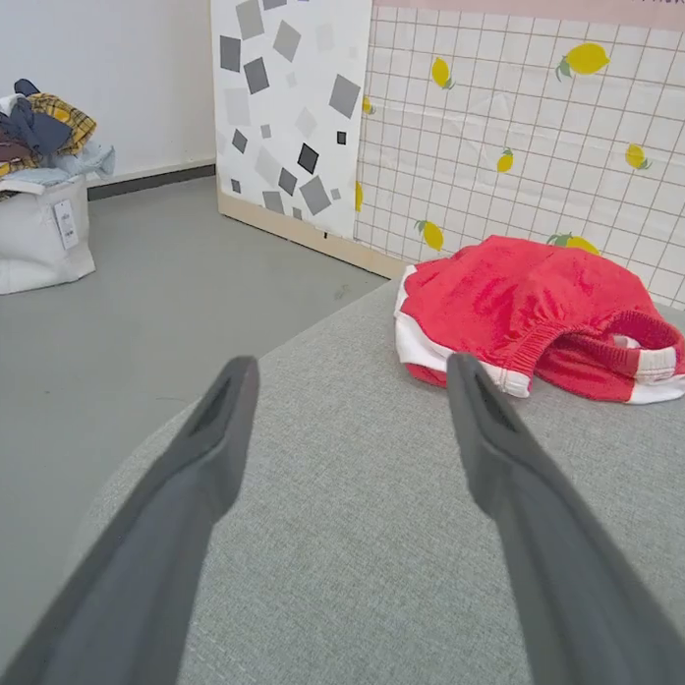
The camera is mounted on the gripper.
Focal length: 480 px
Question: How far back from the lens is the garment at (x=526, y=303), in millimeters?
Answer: Approximately 330 millimeters

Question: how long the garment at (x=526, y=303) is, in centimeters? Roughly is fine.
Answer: Approximately 20 centimeters

